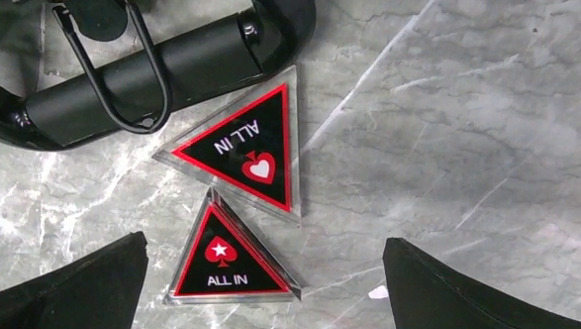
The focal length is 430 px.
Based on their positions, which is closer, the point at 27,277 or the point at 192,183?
the point at 192,183

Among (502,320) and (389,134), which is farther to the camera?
(389,134)

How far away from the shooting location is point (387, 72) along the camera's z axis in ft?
0.552

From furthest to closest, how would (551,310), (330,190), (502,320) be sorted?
(551,310) → (330,190) → (502,320)

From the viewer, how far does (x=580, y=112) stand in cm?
17.1

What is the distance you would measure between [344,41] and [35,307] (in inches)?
5.20

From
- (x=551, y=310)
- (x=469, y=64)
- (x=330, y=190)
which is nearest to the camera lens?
(x=469, y=64)

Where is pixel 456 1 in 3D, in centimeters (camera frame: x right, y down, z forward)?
(5.9, -5.8, 15.7)

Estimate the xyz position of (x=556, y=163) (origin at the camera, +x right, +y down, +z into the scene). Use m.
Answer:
(0.110, 0.000, 0.180)

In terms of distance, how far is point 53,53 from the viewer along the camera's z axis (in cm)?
17.2

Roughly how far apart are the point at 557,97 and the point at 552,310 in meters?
0.110

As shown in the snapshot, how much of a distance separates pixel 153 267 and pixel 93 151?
0.216 ft

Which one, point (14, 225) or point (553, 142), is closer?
point (553, 142)

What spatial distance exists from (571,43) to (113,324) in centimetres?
18.2

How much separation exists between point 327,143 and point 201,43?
2.58 inches

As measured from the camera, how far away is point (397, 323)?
132 mm

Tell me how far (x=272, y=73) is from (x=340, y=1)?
36 mm

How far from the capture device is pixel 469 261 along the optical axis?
0.202 m

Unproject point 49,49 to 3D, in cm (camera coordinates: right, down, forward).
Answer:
(-9.6, -4.6, 17.1)

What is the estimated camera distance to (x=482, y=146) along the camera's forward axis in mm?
179

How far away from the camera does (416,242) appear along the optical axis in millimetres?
199

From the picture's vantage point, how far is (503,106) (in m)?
0.171

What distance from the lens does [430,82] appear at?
16.9 centimetres
